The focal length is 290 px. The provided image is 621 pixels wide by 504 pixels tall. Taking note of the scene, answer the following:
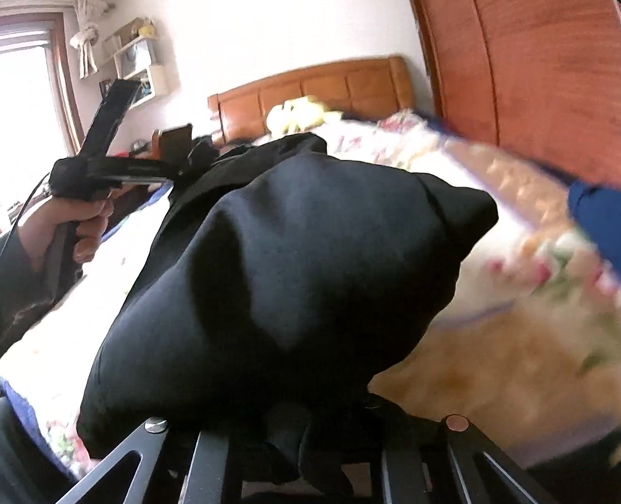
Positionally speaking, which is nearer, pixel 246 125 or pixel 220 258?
pixel 220 258

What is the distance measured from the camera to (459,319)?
241mm

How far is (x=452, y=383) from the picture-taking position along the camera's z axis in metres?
0.181

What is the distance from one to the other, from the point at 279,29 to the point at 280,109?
65.2 cm

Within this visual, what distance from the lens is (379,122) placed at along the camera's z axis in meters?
1.589

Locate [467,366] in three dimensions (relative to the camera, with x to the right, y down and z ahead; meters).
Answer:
(0.119, 0.085, 0.190)

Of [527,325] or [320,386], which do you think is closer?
[320,386]

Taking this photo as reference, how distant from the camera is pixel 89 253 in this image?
0.681ft

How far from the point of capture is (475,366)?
187mm

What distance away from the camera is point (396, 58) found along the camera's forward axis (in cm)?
147.1

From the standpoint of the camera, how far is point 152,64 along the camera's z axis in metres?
1.562

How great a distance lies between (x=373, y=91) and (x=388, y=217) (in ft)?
5.863

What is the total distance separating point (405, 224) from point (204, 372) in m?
0.066

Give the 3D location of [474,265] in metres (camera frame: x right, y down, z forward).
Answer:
(0.193, 0.013, 0.313)

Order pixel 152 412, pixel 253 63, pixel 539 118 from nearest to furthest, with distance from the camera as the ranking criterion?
pixel 152 412 < pixel 539 118 < pixel 253 63

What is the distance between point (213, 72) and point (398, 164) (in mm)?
1607

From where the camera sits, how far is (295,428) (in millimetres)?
78
